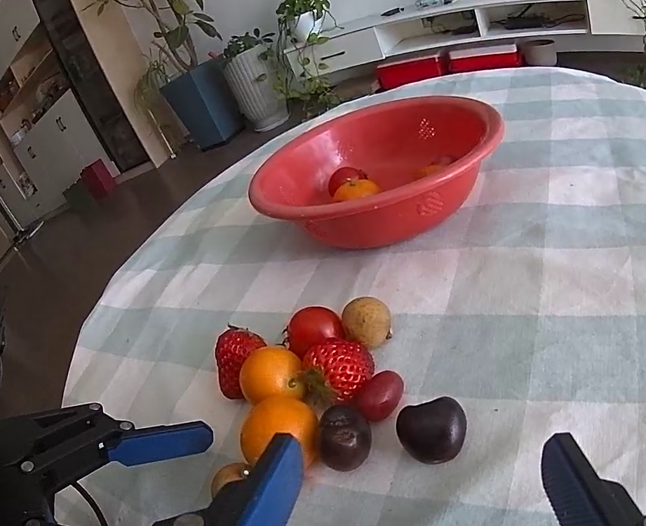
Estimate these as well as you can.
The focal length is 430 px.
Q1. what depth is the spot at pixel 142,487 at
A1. about 22.2 cm

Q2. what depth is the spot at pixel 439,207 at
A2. about 26.9 cm

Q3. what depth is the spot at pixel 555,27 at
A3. about 154.6 cm

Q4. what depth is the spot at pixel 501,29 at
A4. about 171.8 cm

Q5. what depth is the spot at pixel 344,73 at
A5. about 232.3 cm

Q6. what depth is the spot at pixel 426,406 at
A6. about 17.0 cm

